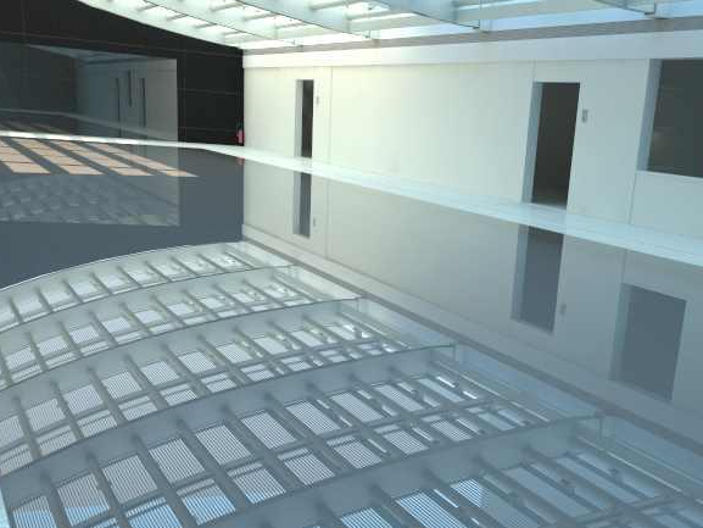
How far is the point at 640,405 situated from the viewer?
6038 millimetres

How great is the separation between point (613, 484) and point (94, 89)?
3537 centimetres

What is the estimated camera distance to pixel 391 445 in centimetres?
499

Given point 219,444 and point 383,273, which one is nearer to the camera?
point 219,444

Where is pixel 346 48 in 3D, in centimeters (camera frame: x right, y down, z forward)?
(-5, -565, 3131)

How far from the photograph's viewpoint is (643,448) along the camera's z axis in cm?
516

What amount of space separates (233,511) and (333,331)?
3.75 m

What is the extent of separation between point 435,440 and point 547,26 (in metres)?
17.4

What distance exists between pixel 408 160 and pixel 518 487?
76.6 feet

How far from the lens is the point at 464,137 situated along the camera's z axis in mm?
24691

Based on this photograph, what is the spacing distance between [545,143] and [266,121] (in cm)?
1219

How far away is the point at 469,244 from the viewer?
14.1 metres

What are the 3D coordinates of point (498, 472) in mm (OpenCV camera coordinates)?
(650, 905, 4653)

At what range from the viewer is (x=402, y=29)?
91.0 feet

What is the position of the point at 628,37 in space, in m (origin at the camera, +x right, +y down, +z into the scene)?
(4.66, -3.72, 18.89)

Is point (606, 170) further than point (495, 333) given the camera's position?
Yes

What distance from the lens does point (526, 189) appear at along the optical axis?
22186 mm

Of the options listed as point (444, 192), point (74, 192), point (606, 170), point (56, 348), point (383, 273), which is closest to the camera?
point (56, 348)

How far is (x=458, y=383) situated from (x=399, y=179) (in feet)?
68.7

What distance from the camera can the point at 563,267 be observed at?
1233 centimetres

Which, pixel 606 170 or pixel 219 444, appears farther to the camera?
pixel 606 170

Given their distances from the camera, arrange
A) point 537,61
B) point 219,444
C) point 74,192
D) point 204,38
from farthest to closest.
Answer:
point 204,38, point 537,61, point 74,192, point 219,444

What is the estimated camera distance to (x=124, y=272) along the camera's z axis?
9826mm
